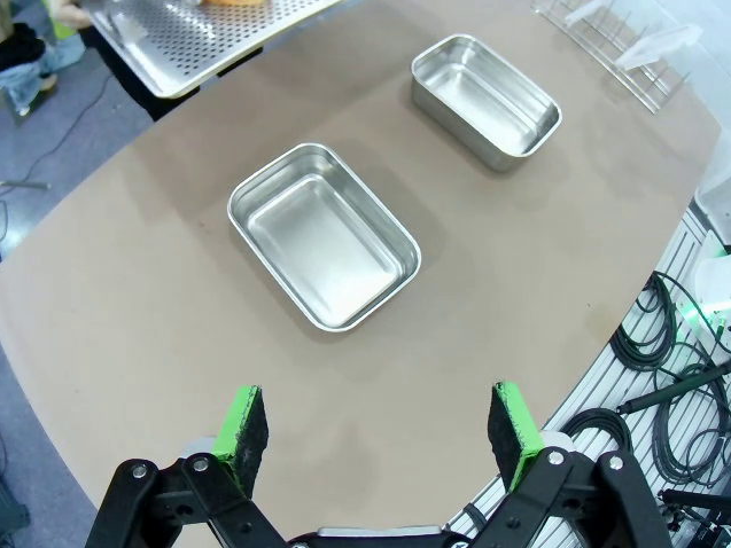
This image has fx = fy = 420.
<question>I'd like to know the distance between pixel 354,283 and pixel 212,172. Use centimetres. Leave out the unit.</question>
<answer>21.4</answer>
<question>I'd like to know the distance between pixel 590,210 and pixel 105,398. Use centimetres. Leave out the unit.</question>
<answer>63.2</answer>
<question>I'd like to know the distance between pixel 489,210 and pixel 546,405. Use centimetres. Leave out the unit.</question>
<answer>23.6</answer>
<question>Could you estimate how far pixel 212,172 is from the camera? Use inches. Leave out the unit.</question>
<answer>18.1</answer>
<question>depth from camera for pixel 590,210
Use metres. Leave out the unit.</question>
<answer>0.490</answer>
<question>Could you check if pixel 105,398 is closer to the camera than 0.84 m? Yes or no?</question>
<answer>Yes.</answer>
